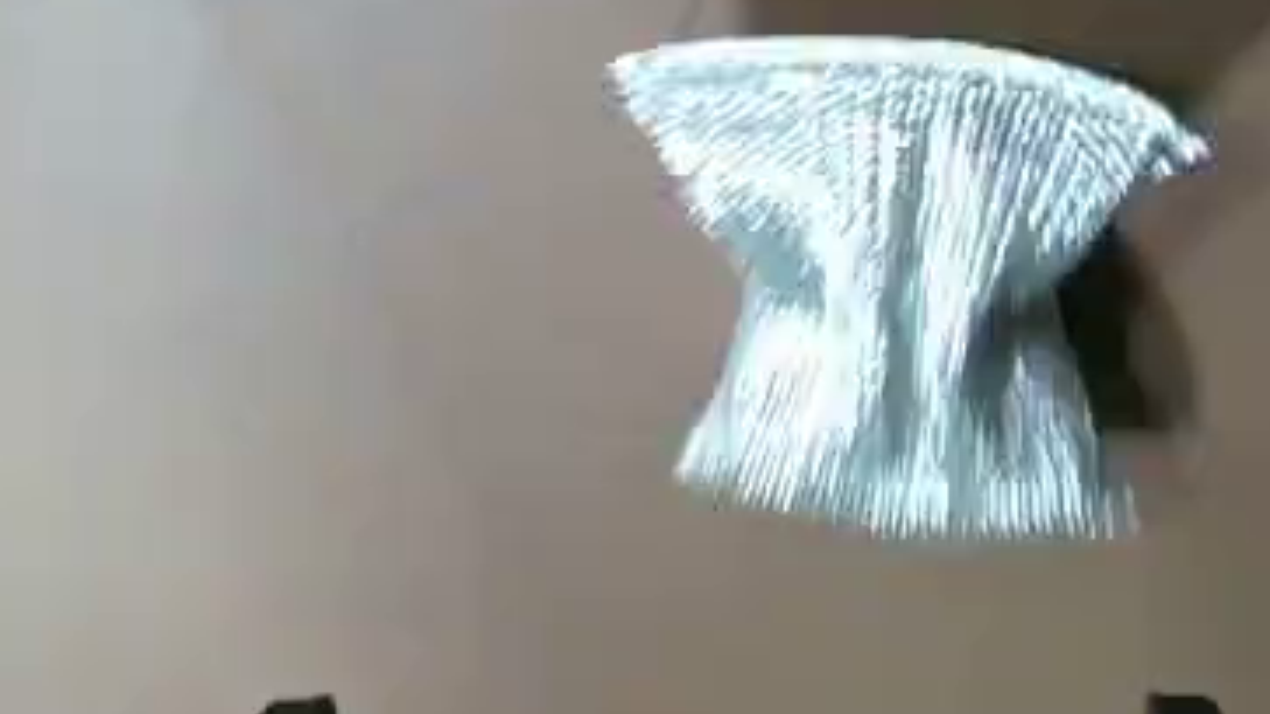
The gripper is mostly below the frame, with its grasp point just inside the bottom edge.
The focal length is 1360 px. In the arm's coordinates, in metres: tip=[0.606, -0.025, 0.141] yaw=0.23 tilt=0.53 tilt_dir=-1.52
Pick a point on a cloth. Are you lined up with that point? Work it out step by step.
Cloth: pixel (907, 285)
Going straight down, the gripper lands at: (842, 191)
Error right in the picture ≈ 0.012 m
Error up in the picture ≈ -0.020 m
Picture right, in the arm's axes = (cos(yaw), sin(yaw)) = (cos(0.23), sin(0.23)) = (0.974, 0.228)
Picture up, in the arm's axes = (-sin(yaw), cos(yaw)) = (-0.228, 0.974)
Move = error right × picture right + error up × picture up = 0.012 × (0.974, 0.228) + (-0.020) × (-0.228, 0.974) = (0.016, -0.017) m
Target = tip + move = (0.606, -0.025) + (0.016, -0.017) = (0.622, -0.042) m
Distance to move = √(0.016² + (-0.017)²) = 0.023 m
Lined up (within 0.02 m)? 0.023 ≥ 0.02, so no
